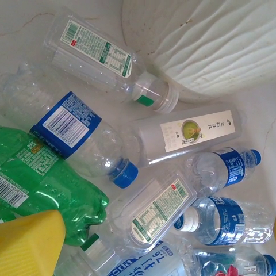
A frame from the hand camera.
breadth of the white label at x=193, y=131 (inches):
1.3
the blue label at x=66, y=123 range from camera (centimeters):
20.5
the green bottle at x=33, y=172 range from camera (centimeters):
18.3
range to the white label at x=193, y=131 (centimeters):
28.1
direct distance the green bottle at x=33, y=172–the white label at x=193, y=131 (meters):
0.177
